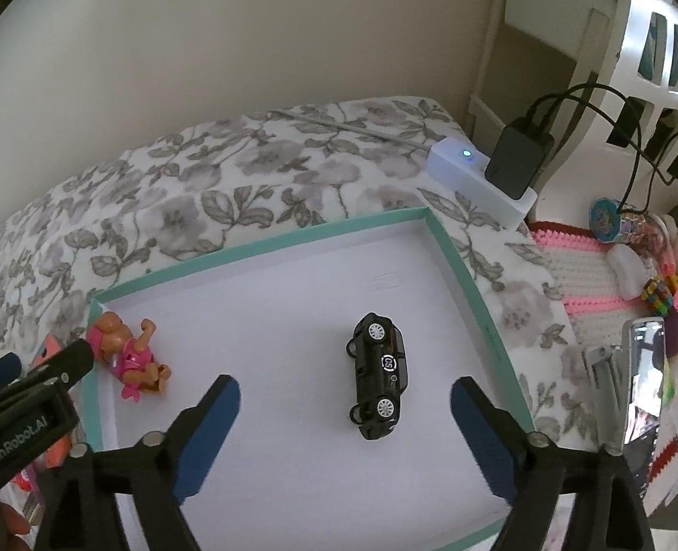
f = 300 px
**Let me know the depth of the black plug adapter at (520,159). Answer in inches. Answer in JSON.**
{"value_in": 8}

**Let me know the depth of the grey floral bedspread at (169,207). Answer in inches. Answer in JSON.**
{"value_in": 10}

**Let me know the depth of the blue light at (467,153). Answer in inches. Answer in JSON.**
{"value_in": 10}

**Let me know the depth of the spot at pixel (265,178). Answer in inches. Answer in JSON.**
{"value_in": 11}

